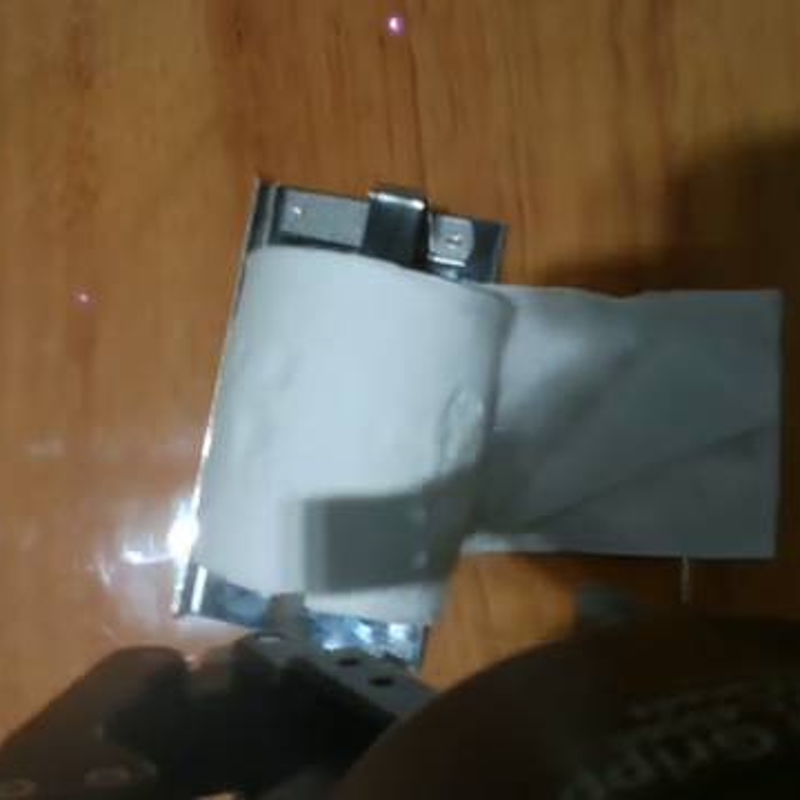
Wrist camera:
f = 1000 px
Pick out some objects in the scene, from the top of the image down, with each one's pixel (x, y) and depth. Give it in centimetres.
1. metal toilet paper holder: [396, 225]; 33.1 cm
2. white toilet paper roll: [354, 407]; 30.1 cm

